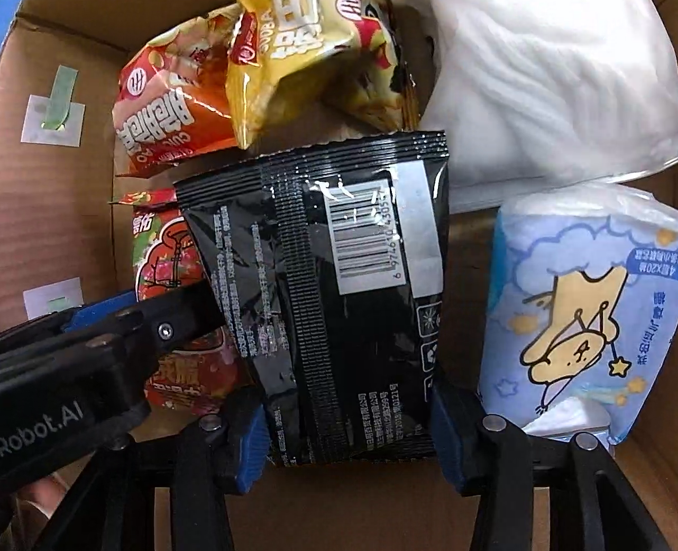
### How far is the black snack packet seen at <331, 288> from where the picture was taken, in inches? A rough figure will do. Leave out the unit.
3

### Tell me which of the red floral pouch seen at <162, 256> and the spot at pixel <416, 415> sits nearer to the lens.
spot at pixel <416, 415>

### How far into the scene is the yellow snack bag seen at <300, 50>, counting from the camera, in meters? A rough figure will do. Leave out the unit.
0.08

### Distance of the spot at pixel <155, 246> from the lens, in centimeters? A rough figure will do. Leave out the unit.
14

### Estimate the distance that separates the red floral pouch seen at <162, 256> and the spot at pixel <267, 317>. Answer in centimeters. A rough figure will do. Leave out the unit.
8

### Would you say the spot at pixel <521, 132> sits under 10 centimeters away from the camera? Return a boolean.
True

